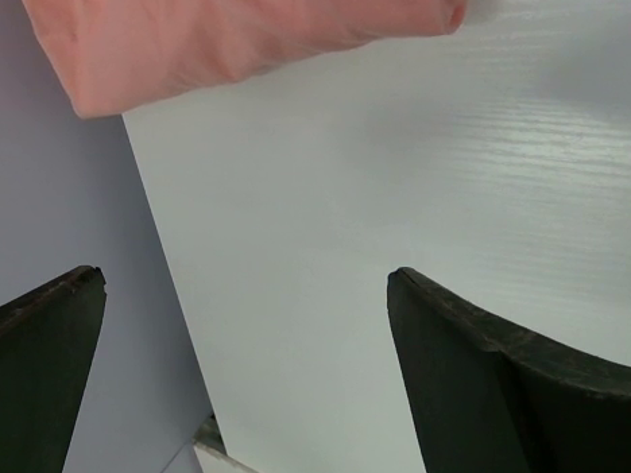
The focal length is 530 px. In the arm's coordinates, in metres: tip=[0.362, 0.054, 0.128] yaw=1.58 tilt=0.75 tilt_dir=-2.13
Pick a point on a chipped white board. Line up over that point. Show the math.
Chipped white board: pixel (506, 159)
Spot straight below the gripper: (407, 151)
Error right in the image ≈ 0.039 m
Error up in the image ≈ 0.007 m
Image right, in the arm's axes = (cos(yaw), sin(yaw)) = (cos(1.58), sin(1.58)) = (-0.009, 1.000)
Image up, in the arm's axes = (-sin(yaw), cos(yaw)) = (-1.000, -0.009)
Move = error right · image right + error up · image up = 0.039 · (-0.009, 1.000) + 0.007 · (-1.000, -0.009) = (-0.007, 0.039) m
Goal = tip + move = (0.362, 0.054) + (-0.007, 0.039) = (0.355, 0.093) m
Distance to move = √((-0.007)² + 0.039²) = 0.040 m
Already lined up (within 0.02 m)? 0.040 ≥ 0.02, so no
